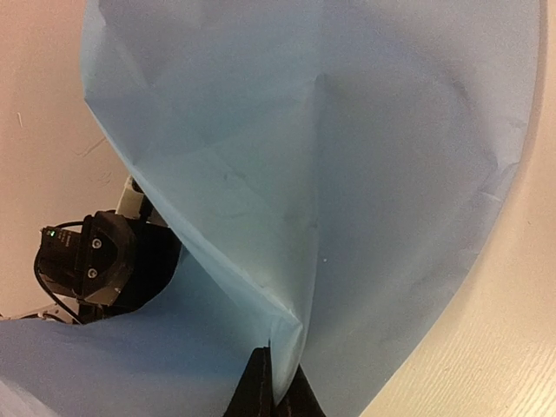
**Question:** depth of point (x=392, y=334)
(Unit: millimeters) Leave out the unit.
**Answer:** 130

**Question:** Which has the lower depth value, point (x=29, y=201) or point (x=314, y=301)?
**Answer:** point (x=314, y=301)

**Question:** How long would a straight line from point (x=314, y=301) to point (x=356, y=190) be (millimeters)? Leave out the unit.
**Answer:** 54

